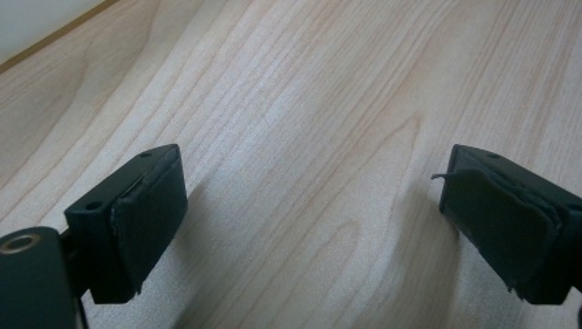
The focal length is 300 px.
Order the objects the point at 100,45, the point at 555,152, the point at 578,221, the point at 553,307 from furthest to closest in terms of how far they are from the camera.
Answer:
1. the point at 100,45
2. the point at 555,152
3. the point at 553,307
4. the point at 578,221

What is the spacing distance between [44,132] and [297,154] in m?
0.10

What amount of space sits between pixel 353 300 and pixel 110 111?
11.0cm

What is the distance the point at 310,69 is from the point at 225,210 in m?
0.07

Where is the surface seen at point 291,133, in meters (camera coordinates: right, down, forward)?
(0.001, -0.011, 0.110)

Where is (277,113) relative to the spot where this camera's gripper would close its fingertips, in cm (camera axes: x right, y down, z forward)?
(-1.5, -2.6, 0.1)

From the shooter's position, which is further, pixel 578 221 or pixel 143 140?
pixel 143 140

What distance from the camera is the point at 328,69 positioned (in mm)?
123

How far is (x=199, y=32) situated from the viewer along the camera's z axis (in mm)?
131

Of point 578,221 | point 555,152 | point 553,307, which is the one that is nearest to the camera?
point 578,221

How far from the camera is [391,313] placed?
0.281 ft

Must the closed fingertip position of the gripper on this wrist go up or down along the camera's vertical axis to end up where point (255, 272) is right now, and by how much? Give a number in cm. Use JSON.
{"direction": "down", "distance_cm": 2.6}

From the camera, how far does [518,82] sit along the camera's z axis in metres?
0.12

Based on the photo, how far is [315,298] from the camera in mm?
87

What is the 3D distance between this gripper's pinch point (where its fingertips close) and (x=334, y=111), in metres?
0.03

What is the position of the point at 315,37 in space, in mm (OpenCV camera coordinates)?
(11, -55, 130)

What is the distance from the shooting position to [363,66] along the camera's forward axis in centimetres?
12.3

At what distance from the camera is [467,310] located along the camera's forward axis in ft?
0.28

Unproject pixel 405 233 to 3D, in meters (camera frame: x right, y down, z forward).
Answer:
(0.037, 0.022, 0.095)

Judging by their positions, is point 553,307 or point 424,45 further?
point 424,45

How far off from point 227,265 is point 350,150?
0.187ft

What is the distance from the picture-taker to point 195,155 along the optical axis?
0.11 meters

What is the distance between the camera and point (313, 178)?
0.10 metres

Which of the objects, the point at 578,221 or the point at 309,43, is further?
the point at 309,43

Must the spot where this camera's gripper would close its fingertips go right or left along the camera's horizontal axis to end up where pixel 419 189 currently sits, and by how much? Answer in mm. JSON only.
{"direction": "right", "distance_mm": 34}

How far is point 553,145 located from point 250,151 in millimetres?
111
